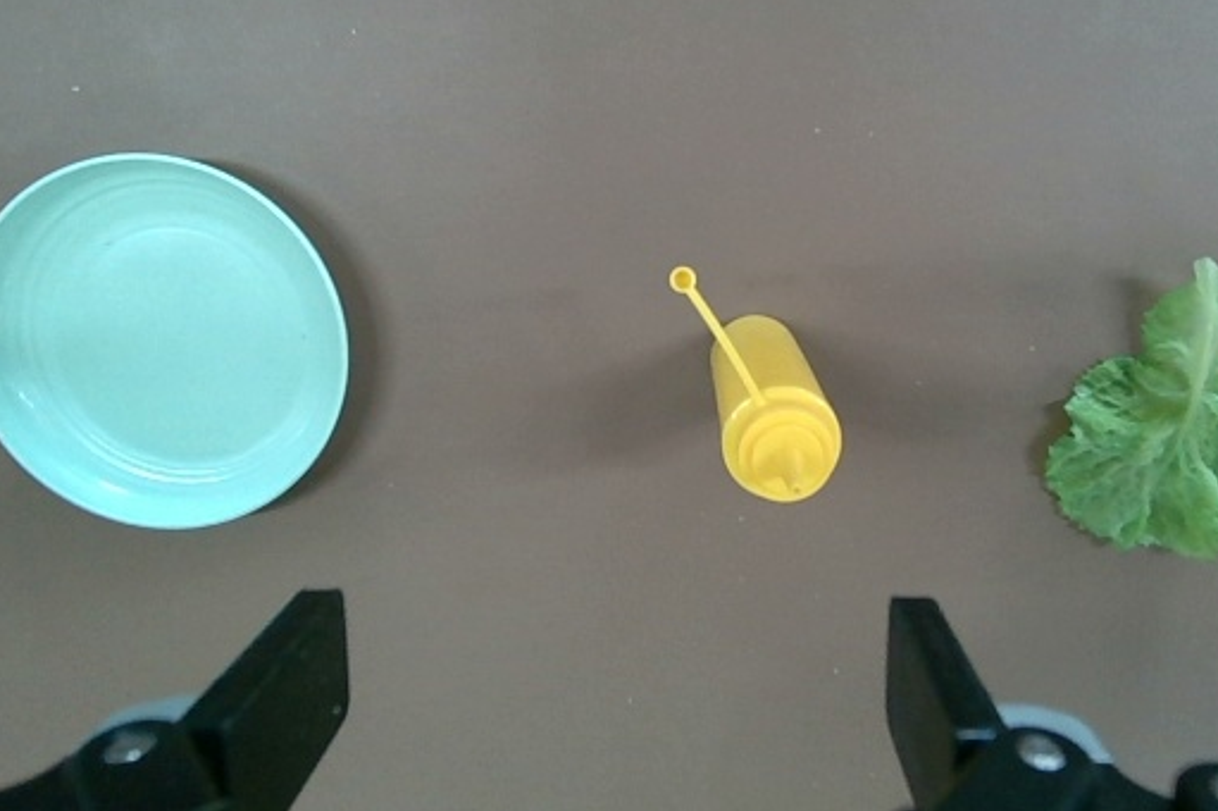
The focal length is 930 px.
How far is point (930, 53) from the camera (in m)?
0.477
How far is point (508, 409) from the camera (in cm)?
50.6
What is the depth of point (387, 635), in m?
0.528
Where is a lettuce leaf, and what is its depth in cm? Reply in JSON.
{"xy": [1161, 437], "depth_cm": 49.0}
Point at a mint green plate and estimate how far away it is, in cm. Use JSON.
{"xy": [153, 335], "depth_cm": 49.2}
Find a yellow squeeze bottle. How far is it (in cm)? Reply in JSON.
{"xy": [780, 421], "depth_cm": 35.4}
